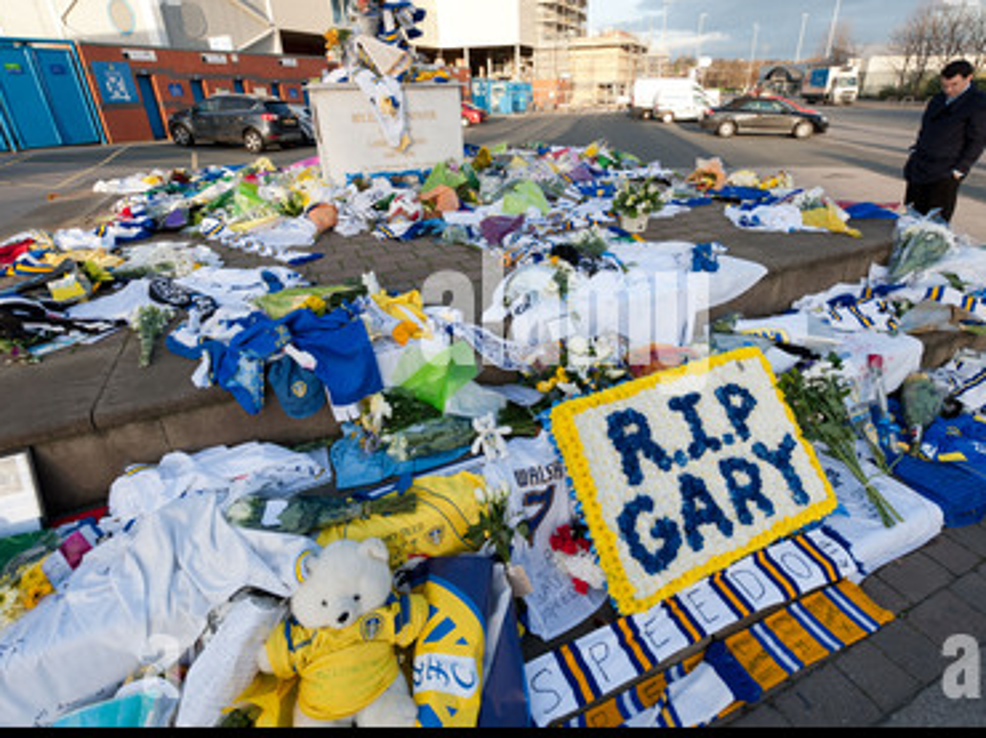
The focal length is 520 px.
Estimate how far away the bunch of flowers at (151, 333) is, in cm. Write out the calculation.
Endpoints: (169, 308), (139, 366)
Real span ≈ 39.4 cm
Span in pixels = √((169 - 139)² + (366 - 308)²) = 65 px
Depth = focal length × real span / span in pixels = 520 × 39.4 / 65 = 315.2 cm
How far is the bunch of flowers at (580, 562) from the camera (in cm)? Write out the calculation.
Endpoints: (561, 525), (588, 591)
Real span ≈ 33.2 cm
Span in pixels = √((588 - 561)² + (591 - 525)²) = 71 px
Depth = focal length × real span / span in pixels = 520 × 33.2 / 71 = 243.2 cm
